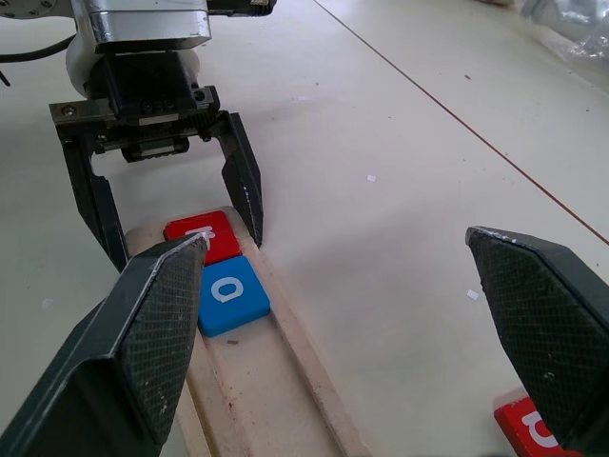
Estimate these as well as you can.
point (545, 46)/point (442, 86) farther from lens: point (545, 46)
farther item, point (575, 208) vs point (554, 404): point (575, 208)
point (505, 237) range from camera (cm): 8.5
